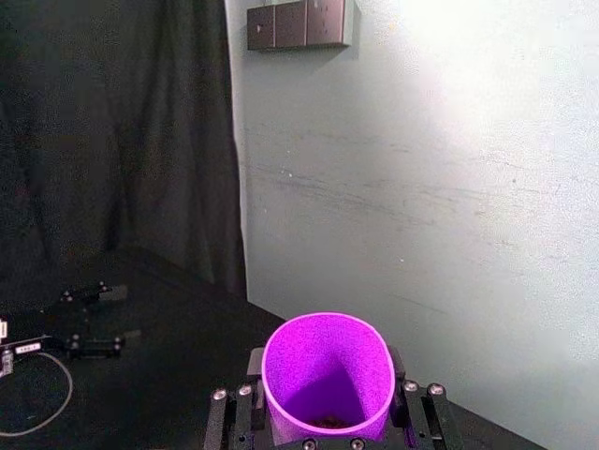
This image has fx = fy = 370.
### Point (457, 177) — depth? Use inches. Number only.
27.1

### Find the cup. Give the pixel, then the depth in inches.
(328, 374), 6.6 inches

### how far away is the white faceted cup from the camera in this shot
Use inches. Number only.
not in frame

